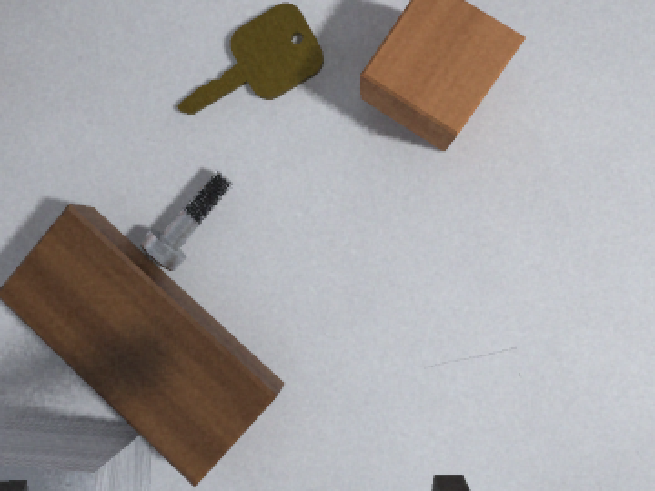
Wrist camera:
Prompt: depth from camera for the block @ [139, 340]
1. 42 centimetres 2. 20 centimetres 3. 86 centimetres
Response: 2.

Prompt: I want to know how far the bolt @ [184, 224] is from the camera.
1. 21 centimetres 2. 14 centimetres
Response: 1.

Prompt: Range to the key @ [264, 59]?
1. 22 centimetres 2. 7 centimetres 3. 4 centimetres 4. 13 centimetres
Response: 1.

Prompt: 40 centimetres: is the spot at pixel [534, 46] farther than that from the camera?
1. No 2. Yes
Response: 1.

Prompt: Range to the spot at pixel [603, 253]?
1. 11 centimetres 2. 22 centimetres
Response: 2.

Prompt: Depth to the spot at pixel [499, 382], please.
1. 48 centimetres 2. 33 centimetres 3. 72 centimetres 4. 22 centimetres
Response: 4.

